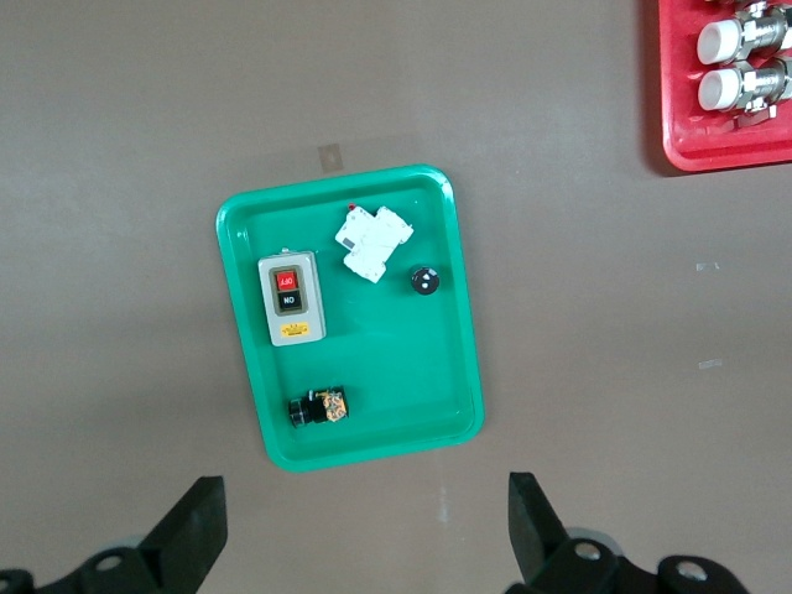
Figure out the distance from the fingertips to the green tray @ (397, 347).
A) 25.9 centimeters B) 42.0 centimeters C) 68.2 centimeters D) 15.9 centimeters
B) 42.0 centimeters

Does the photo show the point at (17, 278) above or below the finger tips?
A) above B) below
A) above

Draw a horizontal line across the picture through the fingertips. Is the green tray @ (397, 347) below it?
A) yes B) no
B) no

